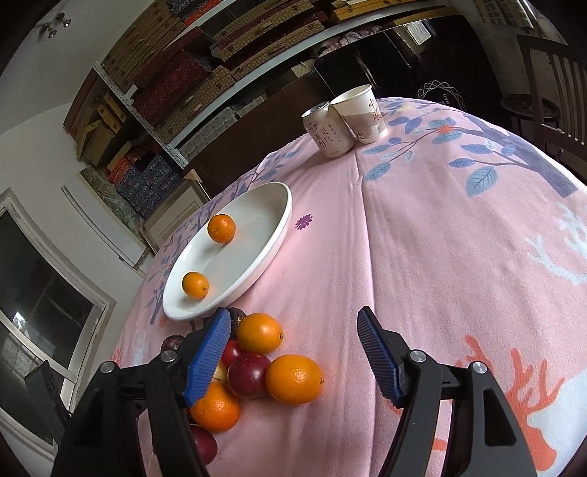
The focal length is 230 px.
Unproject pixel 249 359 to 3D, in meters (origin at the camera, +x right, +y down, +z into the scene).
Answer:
(-0.031, 0.086, 0.146)

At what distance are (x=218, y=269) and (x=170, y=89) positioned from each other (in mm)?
1081

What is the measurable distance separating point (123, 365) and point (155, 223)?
123.1 cm

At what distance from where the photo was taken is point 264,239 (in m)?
0.308

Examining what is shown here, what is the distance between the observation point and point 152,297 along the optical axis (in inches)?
18.05

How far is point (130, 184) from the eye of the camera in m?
1.325

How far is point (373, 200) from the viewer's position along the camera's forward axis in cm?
23.1

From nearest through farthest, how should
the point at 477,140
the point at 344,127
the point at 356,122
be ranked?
the point at 477,140 → the point at 356,122 → the point at 344,127

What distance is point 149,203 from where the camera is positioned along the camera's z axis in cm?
142.5

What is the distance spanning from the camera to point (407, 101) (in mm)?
361

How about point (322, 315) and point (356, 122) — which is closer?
point (322, 315)

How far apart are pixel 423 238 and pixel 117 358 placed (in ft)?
1.982

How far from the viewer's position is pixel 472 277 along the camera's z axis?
11.6cm

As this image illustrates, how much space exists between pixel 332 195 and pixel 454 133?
18.2 cm

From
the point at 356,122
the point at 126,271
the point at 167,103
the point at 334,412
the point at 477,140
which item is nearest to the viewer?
the point at 334,412

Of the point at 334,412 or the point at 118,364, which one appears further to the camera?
the point at 118,364

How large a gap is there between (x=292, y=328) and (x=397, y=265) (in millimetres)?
102

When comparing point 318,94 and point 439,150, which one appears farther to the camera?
point 318,94

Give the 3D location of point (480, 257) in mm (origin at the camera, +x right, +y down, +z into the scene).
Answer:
(128, 11, 118)

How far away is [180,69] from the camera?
31.22 inches

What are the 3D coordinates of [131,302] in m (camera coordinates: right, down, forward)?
(-1.054, 0.398, 1.172)

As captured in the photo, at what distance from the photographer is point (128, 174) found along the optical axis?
1283 mm

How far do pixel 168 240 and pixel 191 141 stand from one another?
2.423 feet
